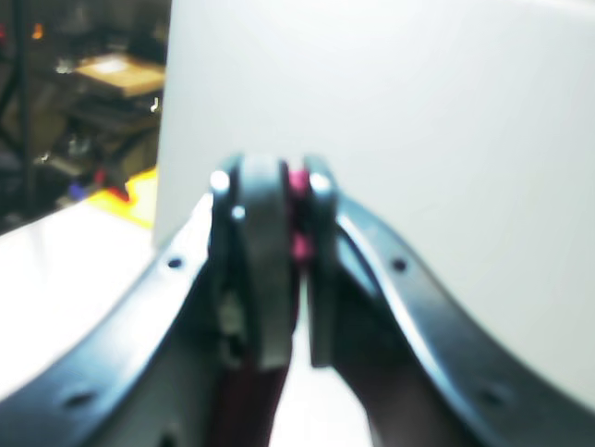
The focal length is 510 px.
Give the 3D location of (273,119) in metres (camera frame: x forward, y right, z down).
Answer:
(0.593, -0.029, -0.121)

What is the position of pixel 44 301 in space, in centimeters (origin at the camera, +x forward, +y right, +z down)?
(64.1, -32.3, 9.9)

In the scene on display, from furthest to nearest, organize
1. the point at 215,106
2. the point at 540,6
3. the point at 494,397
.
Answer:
1. the point at 215,106
2. the point at 540,6
3. the point at 494,397

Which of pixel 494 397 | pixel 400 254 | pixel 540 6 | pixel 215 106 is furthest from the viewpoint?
pixel 215 106

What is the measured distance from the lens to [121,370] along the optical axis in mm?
64

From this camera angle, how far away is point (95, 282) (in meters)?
0.689

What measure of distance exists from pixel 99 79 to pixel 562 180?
919mm

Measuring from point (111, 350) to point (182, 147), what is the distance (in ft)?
2.074

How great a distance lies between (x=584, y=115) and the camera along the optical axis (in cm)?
44.9

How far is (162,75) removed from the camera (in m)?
1.101

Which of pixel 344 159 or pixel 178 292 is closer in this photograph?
pixel 178 292

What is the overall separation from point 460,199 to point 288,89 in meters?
0.222

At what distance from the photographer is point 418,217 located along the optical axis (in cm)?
55.5

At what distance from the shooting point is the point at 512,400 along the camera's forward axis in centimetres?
6.0

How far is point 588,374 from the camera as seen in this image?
0.537 meters

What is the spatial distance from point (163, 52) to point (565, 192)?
3.448ft

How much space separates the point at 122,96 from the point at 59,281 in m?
0.495

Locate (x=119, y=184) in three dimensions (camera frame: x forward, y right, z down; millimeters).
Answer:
(924, -327, -71)

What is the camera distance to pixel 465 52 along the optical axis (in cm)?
47.6

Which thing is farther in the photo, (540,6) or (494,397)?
(540,6)

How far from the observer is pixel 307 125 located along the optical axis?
0.576 meters

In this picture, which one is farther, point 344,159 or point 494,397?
point 344,159

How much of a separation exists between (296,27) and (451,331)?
1.711 feet
